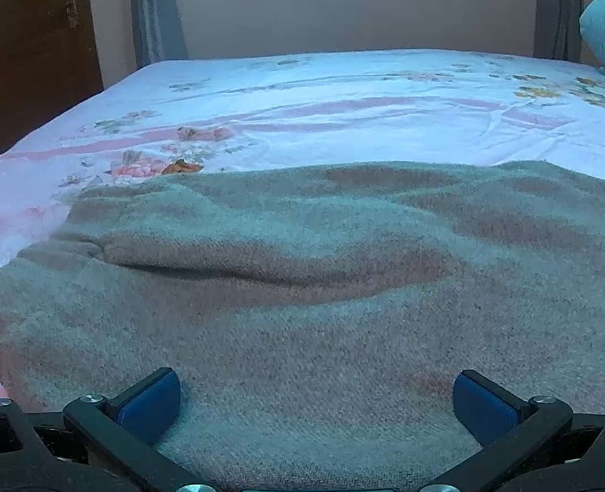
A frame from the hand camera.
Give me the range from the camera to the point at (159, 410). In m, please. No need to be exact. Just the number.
0.11
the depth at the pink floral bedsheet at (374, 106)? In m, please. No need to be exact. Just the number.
0.49
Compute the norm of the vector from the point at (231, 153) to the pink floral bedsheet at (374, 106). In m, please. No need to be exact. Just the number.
0.20
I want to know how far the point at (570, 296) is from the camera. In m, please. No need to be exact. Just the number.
0.16
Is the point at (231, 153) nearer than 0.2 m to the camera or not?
no
